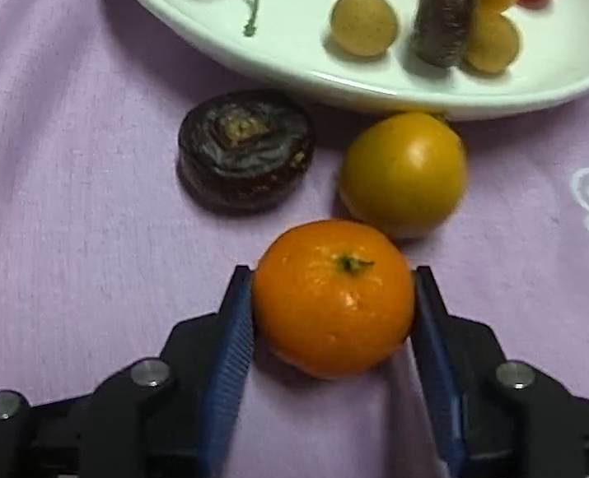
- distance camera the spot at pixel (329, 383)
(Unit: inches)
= 5.1
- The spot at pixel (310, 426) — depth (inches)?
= 4.8
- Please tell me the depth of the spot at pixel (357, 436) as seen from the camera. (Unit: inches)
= 4.8
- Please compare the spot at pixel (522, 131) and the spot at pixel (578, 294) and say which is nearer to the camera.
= spot at pixel (578, 294)
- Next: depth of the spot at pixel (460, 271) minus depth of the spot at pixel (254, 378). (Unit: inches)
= 0.9
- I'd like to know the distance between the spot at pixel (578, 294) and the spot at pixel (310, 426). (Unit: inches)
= 3.8
